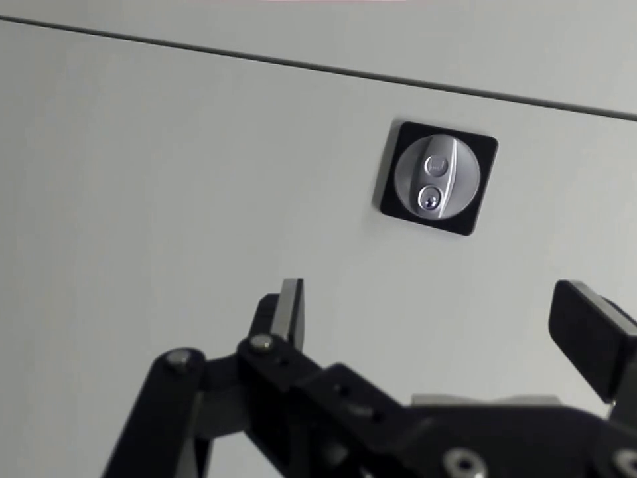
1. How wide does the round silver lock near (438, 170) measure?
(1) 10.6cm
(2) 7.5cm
(2) 7.5cm
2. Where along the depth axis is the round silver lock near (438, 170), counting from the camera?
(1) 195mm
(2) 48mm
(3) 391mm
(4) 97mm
(3) 391mm
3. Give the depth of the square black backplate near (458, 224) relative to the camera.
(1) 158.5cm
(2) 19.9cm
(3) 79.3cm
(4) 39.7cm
(4) 39.7cm
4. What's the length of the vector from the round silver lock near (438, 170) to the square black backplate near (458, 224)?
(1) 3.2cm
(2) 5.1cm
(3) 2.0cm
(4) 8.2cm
(2) 5.1cm
